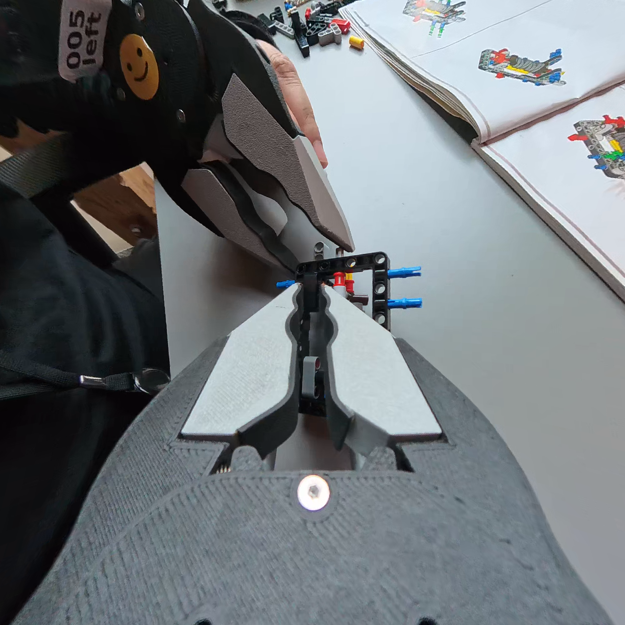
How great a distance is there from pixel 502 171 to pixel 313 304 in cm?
17.9

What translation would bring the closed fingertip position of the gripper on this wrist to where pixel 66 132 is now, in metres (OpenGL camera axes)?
(-0.285, 0.195, -0.152)

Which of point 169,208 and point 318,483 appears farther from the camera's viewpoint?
point 169,208

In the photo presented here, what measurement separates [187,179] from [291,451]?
17.8cm

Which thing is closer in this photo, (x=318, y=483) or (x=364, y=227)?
(x=318, y=483)

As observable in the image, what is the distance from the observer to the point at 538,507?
2.03 inches

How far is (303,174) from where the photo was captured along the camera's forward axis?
135 mm

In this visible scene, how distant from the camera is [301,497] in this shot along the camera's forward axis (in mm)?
50

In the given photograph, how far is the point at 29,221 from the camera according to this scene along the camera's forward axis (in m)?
0.23

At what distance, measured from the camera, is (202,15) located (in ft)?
0.39

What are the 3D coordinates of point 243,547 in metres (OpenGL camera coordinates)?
(-0.011, -0.039, -0.043)

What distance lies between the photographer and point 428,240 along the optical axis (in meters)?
0.19

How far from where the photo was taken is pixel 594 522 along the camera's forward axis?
12.5cm

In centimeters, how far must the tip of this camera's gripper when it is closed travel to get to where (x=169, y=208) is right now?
18.0

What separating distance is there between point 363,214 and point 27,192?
0.39 metres

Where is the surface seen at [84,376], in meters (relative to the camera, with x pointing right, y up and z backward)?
(-0.163, -0.046, -0.187)

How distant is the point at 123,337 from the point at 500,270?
0.30 meters

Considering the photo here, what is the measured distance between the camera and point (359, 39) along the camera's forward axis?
27.3cm

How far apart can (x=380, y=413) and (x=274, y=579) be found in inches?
1.58

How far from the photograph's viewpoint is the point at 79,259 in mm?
258

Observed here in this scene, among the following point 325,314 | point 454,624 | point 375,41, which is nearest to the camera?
point 454,624

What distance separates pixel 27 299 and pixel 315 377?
230mm

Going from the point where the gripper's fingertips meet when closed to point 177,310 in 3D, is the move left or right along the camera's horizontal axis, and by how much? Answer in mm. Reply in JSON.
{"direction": "left", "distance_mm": 104}

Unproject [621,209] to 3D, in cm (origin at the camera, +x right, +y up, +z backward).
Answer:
(19.9, 6.6, -16.9)

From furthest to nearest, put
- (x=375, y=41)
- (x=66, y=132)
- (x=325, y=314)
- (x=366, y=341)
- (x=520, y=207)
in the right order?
(x=66, y=132), (x=375, y=41), (x=520, y=207), (x=325, y=314), (x=366, y=341)

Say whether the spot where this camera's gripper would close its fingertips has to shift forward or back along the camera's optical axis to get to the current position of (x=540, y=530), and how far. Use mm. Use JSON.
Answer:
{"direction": "back", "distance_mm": 104}
